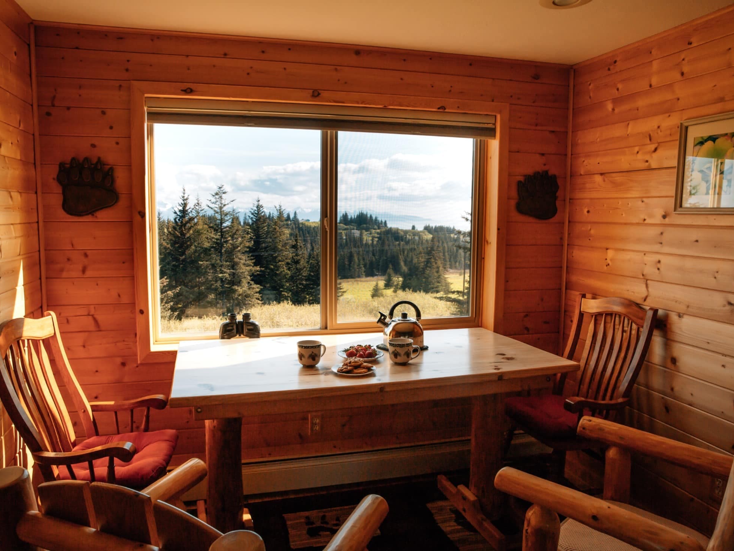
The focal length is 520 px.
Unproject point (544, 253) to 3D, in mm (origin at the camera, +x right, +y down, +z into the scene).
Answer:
(1104, -139, 3291)

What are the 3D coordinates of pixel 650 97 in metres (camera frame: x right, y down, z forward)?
(1.43, -0.90, 2.70)

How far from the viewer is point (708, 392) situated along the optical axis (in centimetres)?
238

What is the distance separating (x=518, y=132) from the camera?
3164 millimetres

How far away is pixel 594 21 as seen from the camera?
2.49 meters

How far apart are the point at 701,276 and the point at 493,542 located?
152cm

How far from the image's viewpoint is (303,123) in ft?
9.29

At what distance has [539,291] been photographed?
331 centimetres

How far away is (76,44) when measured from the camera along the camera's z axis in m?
2.50

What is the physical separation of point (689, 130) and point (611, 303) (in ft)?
3.00

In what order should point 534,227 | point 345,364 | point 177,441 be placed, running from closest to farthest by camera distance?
1. point 345,364
2. point 177,441
3. point 534,227

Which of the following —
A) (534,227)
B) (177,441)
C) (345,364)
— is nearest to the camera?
(345,364)

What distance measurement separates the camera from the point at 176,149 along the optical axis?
2800 millimetres

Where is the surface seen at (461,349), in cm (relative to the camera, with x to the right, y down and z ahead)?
(47, 36, 260)

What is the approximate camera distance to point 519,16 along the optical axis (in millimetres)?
2441

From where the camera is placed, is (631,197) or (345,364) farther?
(631,197)

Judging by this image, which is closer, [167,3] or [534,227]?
[167,3]

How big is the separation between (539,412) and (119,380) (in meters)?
2.15

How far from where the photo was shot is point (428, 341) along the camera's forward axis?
108 inches

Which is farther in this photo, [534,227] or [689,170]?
[534,227]

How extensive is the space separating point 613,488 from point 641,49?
2.18m

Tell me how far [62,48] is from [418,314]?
7.17 ft

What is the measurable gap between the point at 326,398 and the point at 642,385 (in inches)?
68.7
